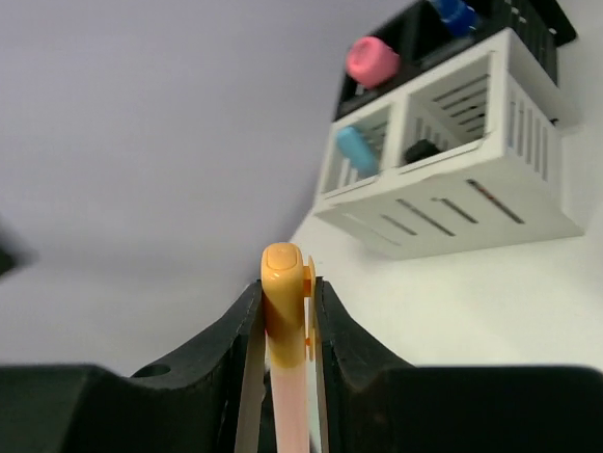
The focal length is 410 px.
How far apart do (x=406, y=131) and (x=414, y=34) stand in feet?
0.35

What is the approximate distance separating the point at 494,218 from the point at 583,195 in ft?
0.25

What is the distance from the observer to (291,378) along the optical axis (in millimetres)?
145

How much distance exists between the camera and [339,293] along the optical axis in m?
0.51

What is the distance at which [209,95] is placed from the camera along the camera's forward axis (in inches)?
21.69

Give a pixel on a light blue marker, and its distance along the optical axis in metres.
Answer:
(354, 148), 0.398 metres

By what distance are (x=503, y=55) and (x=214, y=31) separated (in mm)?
368

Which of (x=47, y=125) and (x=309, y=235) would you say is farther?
(x=309, y=235)

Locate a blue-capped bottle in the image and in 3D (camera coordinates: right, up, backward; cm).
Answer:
(450, 8), at (12.2, 17.7, -33.4)

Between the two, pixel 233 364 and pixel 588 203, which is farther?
pixel 588 203

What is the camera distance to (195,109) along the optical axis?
1.815ft

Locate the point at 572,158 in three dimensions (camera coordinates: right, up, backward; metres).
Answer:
(0.230, 0.058, -0.344)

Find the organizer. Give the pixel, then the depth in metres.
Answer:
[461, 198], 0.302 metres

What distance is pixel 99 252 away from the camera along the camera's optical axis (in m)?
0.60

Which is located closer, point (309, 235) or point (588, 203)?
point (588, 203)

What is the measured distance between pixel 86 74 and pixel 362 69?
334mm

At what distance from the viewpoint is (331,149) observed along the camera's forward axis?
0.41m

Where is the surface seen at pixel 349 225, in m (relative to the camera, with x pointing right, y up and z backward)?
(0.046, 0.000, -0.397)

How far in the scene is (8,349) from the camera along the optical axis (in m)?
0.61

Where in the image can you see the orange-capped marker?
(282, 391)

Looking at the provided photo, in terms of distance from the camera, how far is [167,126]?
1.808ft
